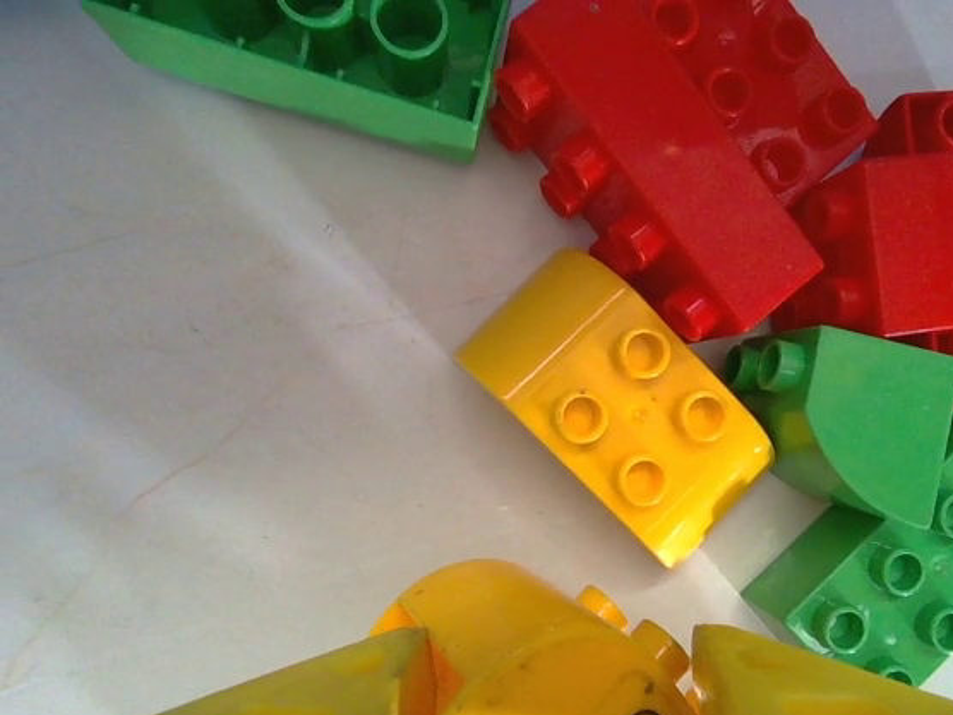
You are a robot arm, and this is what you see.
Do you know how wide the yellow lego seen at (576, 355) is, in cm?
3.0 centimeters
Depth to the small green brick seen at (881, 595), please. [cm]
13.1 centimeters
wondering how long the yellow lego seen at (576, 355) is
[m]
0.058 meters
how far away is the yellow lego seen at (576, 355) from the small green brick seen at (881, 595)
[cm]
7.7 centimeters
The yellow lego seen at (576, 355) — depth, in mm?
121 millimeters
